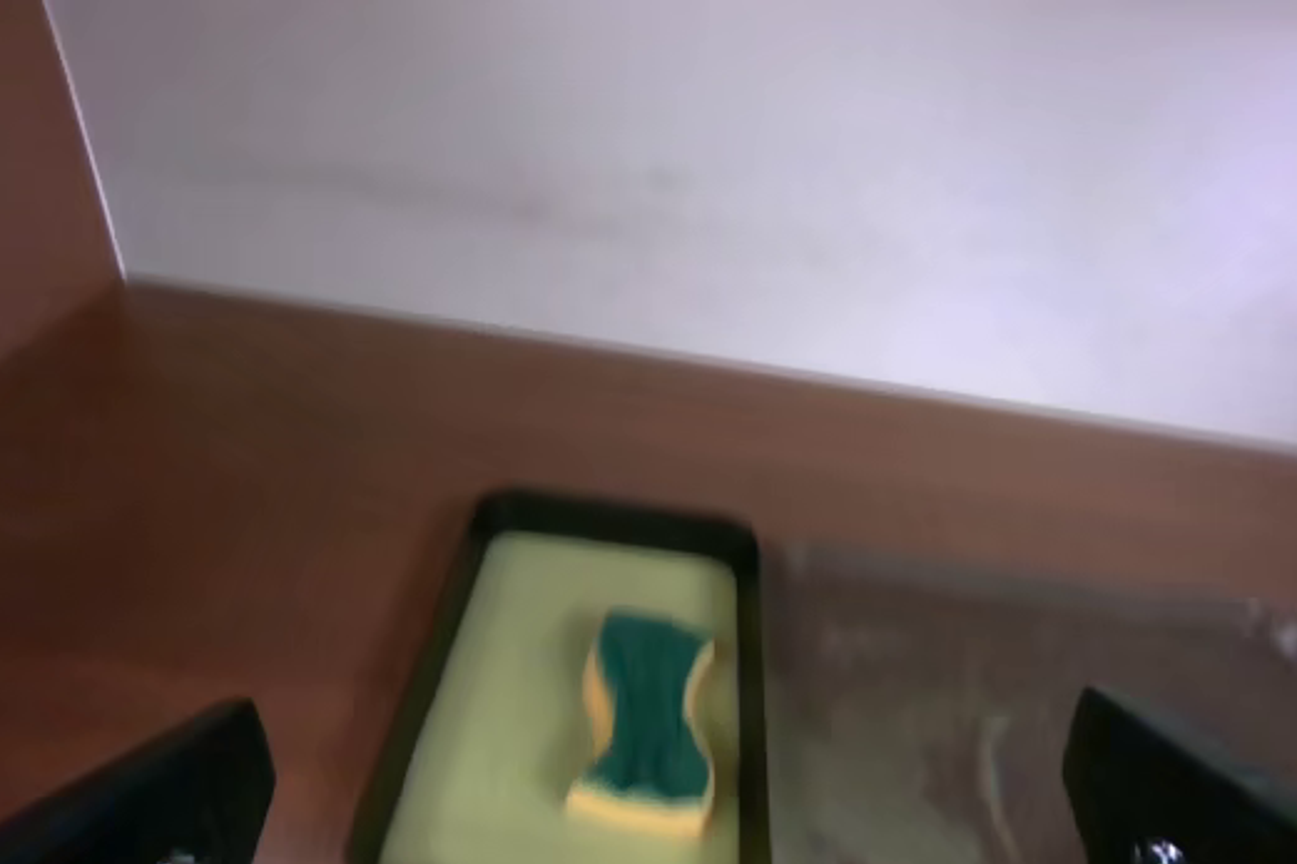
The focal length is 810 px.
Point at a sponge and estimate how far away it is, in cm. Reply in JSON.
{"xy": [641, 788], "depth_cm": 39.6}
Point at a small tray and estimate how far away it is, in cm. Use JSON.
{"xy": [464, 830], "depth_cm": 39.3}
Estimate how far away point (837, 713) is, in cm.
48.0
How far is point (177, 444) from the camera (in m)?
0.598
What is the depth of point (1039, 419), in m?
0.792
